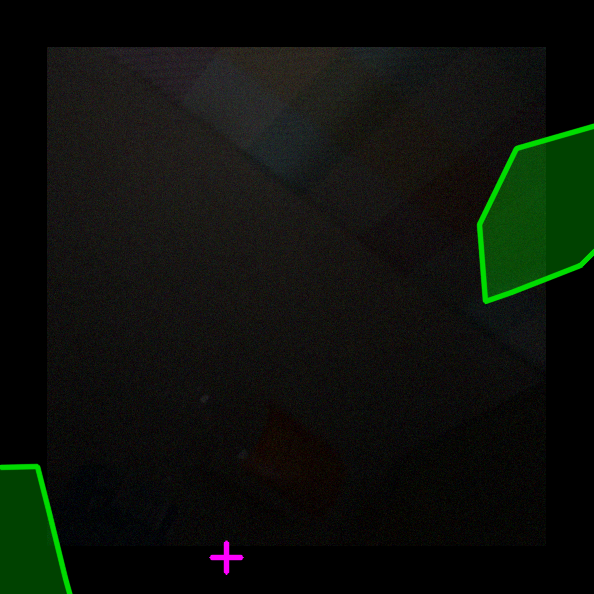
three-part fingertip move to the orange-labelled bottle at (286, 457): left by 0.014 metres, down by 0.234 metres, forward by 0.201 metres
